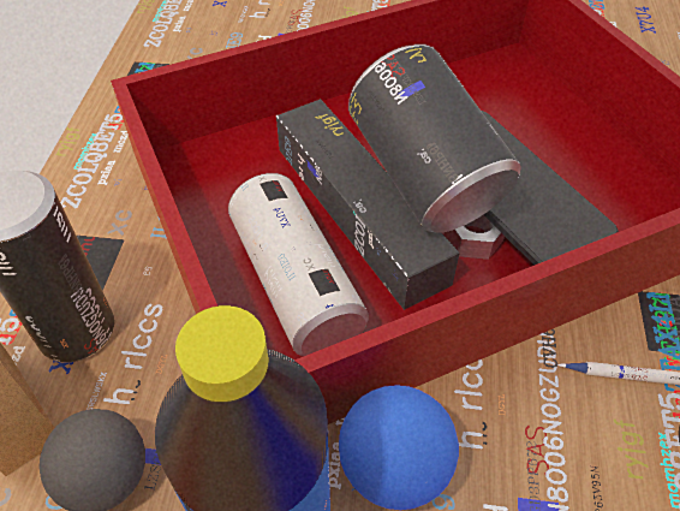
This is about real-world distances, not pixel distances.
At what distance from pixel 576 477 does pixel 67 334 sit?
32.3 centimetres

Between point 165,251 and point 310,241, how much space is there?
13.1 cm

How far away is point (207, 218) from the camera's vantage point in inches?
20.60

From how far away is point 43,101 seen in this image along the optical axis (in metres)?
1.881

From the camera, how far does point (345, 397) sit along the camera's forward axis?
0.401 m

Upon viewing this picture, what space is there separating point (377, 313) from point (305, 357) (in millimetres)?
115

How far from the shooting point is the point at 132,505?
1.271ft

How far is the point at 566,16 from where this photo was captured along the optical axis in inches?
23.41

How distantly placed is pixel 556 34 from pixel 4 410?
54.1 centimetres

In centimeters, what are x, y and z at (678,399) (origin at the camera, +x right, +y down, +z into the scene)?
(21.5, 9.2, 43.1)

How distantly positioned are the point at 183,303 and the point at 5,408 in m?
0.144

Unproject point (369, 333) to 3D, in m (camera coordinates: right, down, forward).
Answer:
(0.016, 0.044, 0.373)

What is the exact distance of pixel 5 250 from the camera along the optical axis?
0.349 meters

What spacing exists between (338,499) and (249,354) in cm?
20.4

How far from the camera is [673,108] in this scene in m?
0.521

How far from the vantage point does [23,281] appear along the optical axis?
37.1 centimetres

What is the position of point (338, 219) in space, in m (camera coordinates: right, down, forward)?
(-0.001, -0.028, 0.511)

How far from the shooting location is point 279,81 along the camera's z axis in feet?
1.889
